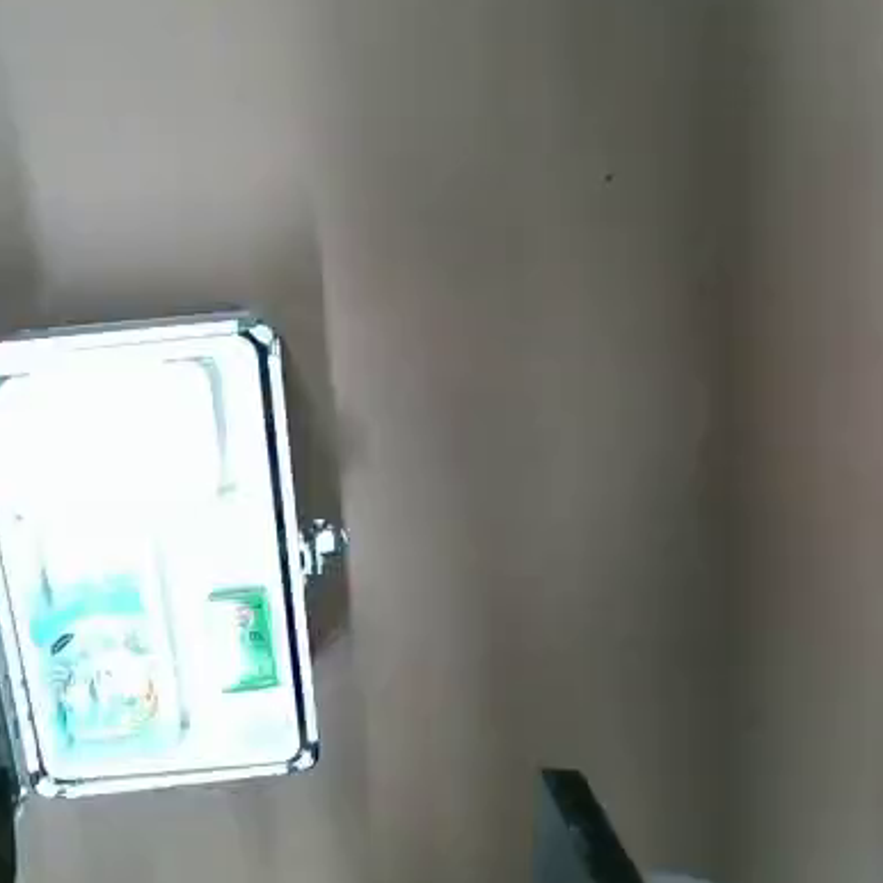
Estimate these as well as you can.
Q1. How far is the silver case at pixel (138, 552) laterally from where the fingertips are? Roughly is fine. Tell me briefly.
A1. Should be 101 millimeters to the left.

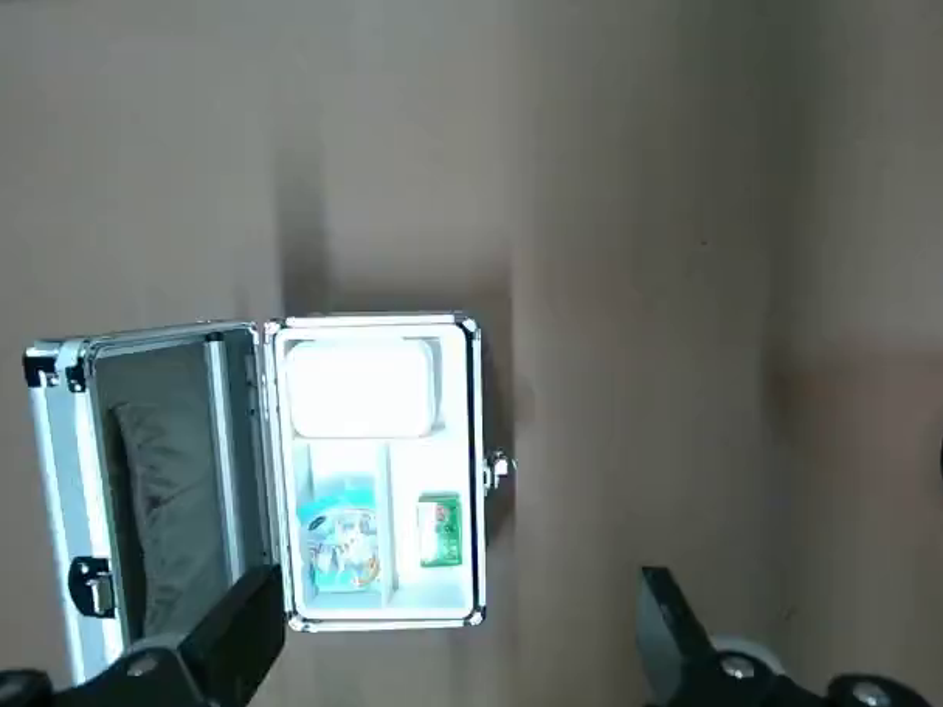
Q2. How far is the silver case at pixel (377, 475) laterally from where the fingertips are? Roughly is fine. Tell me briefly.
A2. Should be 95 millimeters to the left.

